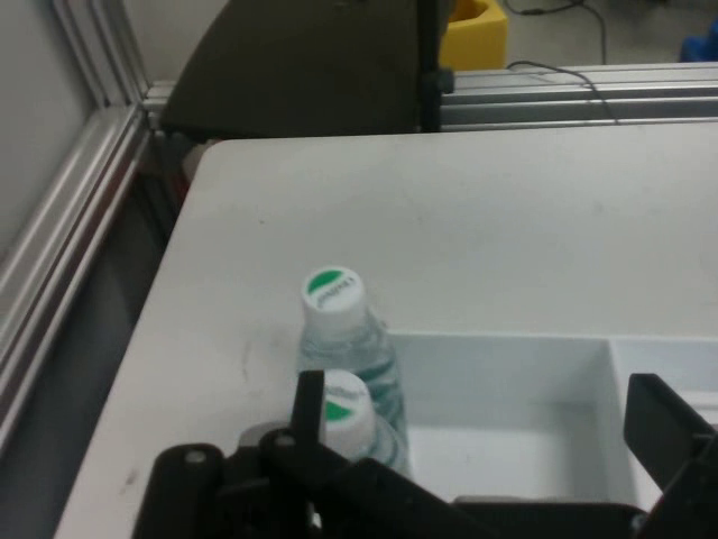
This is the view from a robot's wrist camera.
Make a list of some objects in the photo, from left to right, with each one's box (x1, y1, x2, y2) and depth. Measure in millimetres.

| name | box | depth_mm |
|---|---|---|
| clear plastic water bottle | [298, 266, 406, 439] | 341 |
| clear plastic water bottle | [324, 369, 408, 476] | 295 |
| white divided tray | [394, 335, 718, 509] | 488 |
| yellow plastic object | [440, 0, 508, 71] | 934 |

